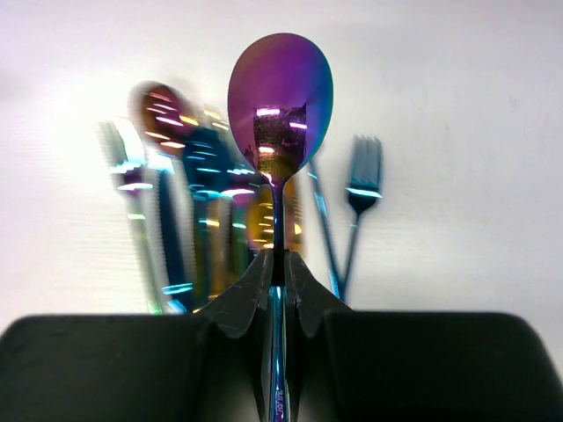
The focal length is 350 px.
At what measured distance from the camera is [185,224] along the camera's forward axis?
267mm

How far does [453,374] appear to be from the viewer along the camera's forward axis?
3.0 cm

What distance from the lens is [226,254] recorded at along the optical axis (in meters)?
0.262

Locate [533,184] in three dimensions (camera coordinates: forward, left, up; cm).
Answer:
(25.6, -19.1, 1.9)

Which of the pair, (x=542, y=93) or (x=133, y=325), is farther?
(x=542, y=93)

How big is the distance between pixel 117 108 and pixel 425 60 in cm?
24.0

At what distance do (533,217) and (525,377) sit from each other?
0.283m

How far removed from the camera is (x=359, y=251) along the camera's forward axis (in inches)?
10.29

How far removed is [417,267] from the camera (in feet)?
0.851

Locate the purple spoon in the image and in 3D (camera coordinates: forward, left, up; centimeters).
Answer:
(280, 97), at (12.8, -0.1, 4.1)

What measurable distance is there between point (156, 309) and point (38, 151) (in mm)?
157

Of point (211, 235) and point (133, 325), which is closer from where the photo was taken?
point (133, 325)

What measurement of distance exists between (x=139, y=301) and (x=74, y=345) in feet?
0.850

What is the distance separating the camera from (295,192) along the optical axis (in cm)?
26.2

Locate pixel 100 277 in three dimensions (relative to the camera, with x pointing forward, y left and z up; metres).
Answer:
(0.270, 0.140, -0.053)

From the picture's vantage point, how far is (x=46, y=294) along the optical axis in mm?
272

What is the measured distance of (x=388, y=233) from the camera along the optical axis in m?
0.261
